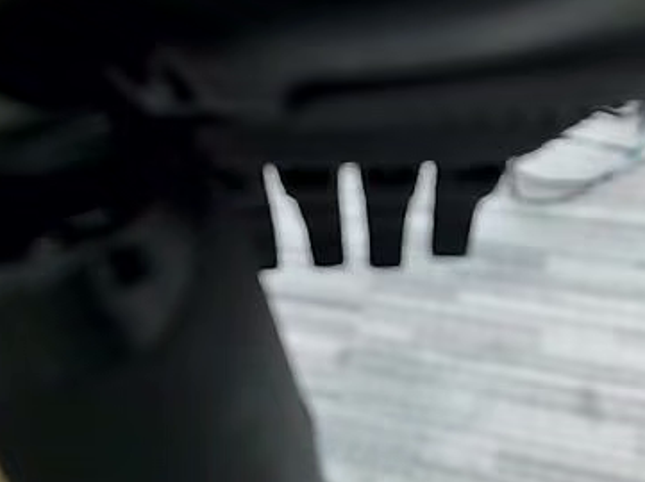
From the camera, how far is point (x=201, y=138) (cm)?
I'd estimate 6.7 cm.

From the camera, how far is point (x=92, y=124) (cm)?
I'd estimate 6.7 cm.

From the camera, how far is point (x=217, y=304) (cm)?
I'd estimate 7.4 cm.

From the camera, how far is point (x=118, y=416) (cm)?
I'd estimate 7.0 cm.

From the camera, how far is point (x=190, y=270) (cm)?
I'd estimate 7.2 cm.

